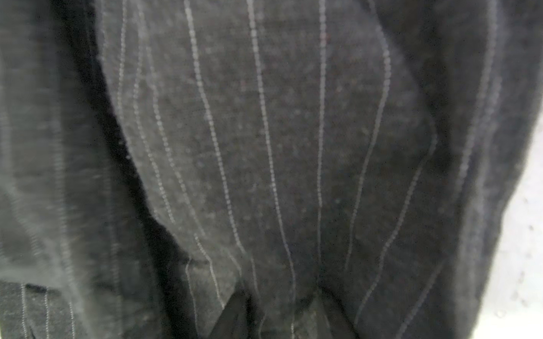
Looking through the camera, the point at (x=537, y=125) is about 7 cm away.
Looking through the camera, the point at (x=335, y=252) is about 8 cm away.
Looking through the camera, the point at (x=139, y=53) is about 7 cm away.
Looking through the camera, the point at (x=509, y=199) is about 7 cm away.
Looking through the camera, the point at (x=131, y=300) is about 10 cm away.
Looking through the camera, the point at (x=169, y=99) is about 7 cm away.
